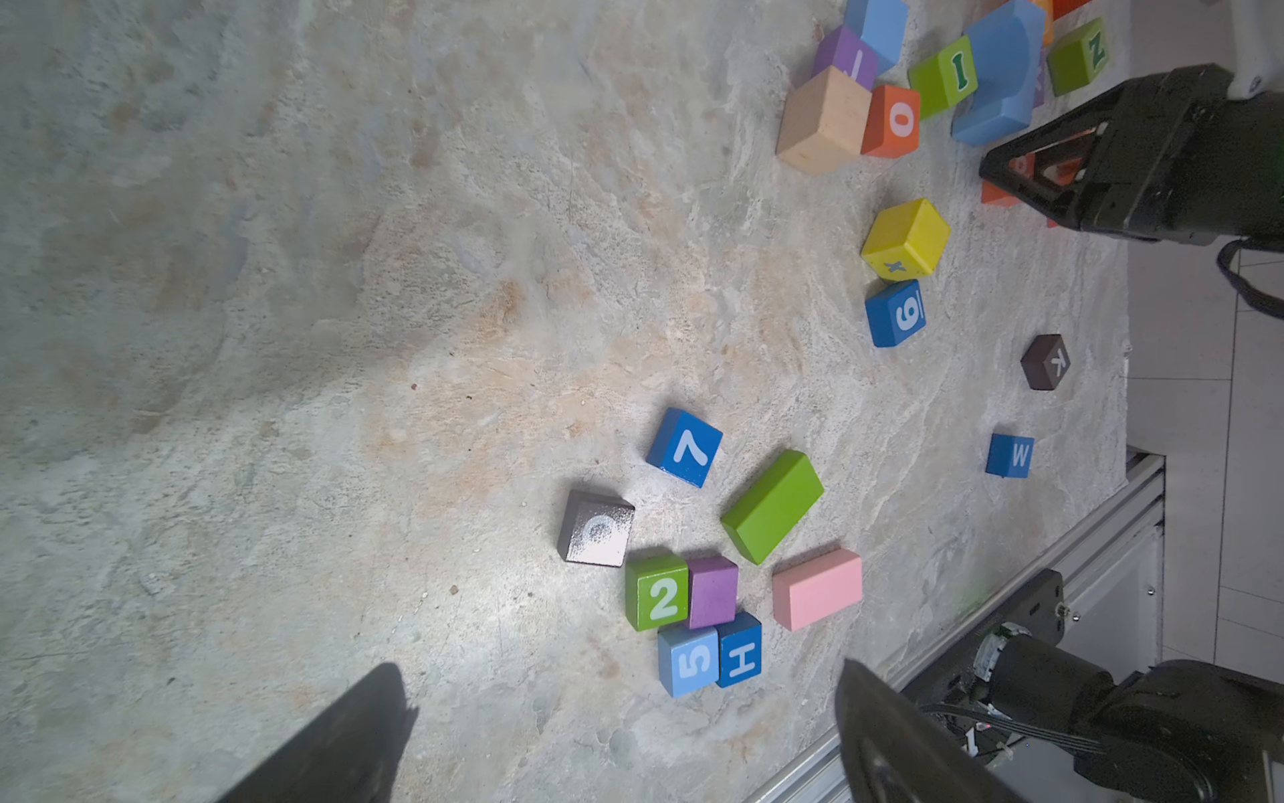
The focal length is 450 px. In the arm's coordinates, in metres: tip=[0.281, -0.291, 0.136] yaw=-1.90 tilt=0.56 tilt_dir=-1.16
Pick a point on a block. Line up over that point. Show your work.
Block: pixel (786, 492)
Going straight down, the gripper lands at: (511, 513)
Gap right in the image ≈ 0.148 m
Gap up in the image ≈ -0.003 m
Image right, in the arm's axes = (cos(yaw), sin(yaw)) = (cos(-1.90), sin(-1.90)) = (-0.323, -0.946)
Image up, in the arm's axes = (-sin(yaw), cos(yaw)) = (0.946, -0.323)
Move = gap right · image right + gap up · image up = 0.148 · (-0.323, -0.946) + (-0.003) · (0.946, -0.323) = (-0.051, -0.139) m
New position = tip + move = (0.281, -0.291) + (-0.051, -0.139) = (0.230, -0.430) m
Length of the move = √((-0.051)² + (-0.139)²) = 0.148 m
Already lined up (within 0.02 m)? 0.148 ≥ 0.02, so no
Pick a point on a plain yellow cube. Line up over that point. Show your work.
Plain yellow cube: pixel (907, 238)
Going straight down, the gripper lands at: (511, 513)
Gap right in the image ≈ 0.212 m
Gap up in the image ≈ 0.128 m
Image right, in the arm's axes = (cos(yaw), sin(yaw)) = (cos(-1.90), sin(-1.90)) = (-0.323, -0.946)
Image up, in the arm's axes = (-sin(yaw), cos(yaw)) = (0.946, -0.323)
Move = gap right · image right + gap up · image up = 0.212 · (-0.323, -0.946) + 0.128 · (0.946, -0.323) = (0.053, -0.242) m
New position = tip + move = (0.281, -0.291) + (0.053, -0.242) = (0.334, -0.533) m
Length of the move = √(0.053² + (-0.242)²) = 0.248 m
Already lined up (within 0.02 m)? 0.248 ≥ 0.02, so no
